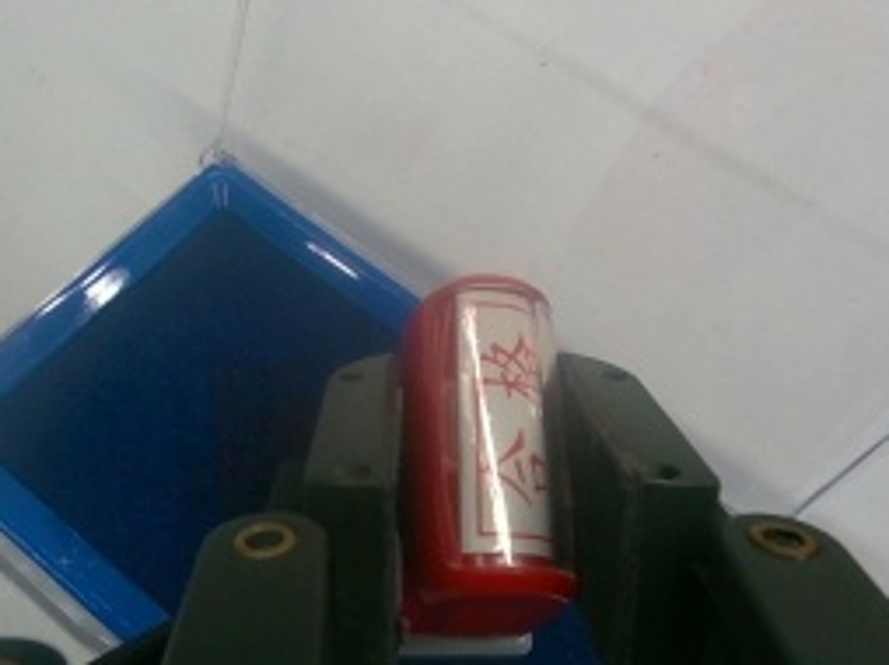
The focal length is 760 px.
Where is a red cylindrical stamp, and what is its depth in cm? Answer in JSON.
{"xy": [488, 579], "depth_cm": 8.4}
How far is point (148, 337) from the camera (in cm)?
14.6
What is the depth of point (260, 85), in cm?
19.6
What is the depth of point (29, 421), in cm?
13.6
